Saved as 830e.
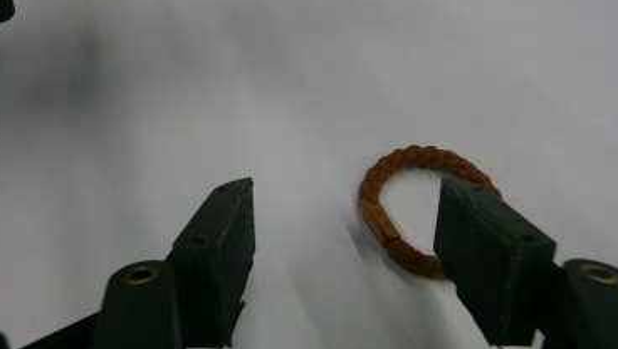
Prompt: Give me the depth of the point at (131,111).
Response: 168 mm.

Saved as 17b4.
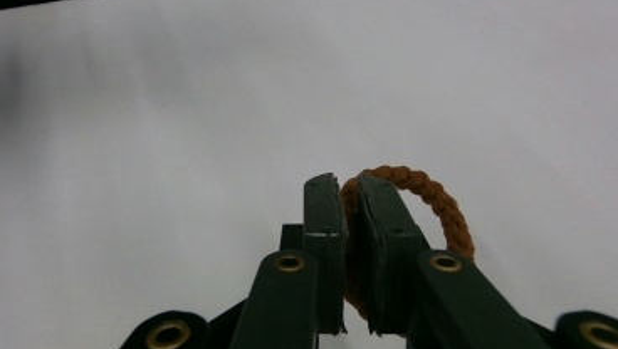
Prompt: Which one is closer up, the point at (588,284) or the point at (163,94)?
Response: The point at (588,284).

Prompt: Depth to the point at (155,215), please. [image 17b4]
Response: 171 mm.

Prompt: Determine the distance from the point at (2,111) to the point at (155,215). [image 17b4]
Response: 119 mm.

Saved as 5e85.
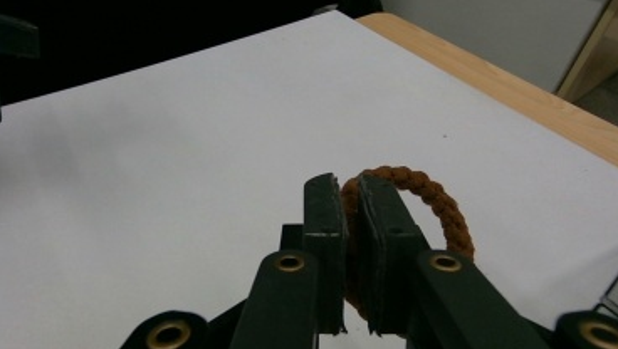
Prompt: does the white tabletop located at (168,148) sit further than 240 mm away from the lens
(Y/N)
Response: Y.

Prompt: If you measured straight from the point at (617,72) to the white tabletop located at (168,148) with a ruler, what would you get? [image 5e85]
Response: 1996 mm.

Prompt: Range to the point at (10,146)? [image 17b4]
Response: 192 mm.

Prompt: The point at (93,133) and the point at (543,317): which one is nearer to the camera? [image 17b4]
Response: The point at (543,317).

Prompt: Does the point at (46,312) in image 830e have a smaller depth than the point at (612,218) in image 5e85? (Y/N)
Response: Y.

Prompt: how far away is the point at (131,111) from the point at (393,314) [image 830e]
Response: 141 mm.

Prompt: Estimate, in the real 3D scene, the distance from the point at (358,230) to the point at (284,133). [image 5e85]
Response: 248 mm.

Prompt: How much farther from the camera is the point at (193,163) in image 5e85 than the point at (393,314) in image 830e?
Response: 189 mm.

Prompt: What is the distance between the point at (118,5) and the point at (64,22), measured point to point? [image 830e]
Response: 30 mm.

